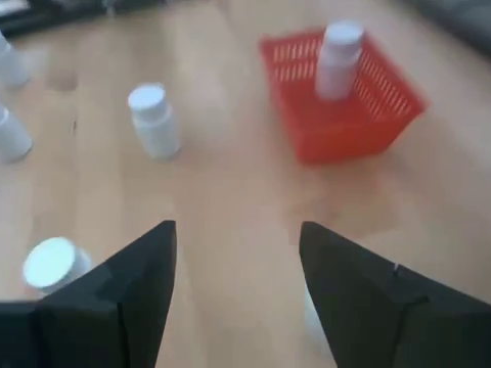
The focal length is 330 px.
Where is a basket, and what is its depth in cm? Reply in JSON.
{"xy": [346, 129], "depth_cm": 27.7}
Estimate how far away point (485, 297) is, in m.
0.227
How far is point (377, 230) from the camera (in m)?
0.269
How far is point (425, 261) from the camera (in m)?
0.249
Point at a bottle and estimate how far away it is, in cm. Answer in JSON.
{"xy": [340, 55], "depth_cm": 33.2}
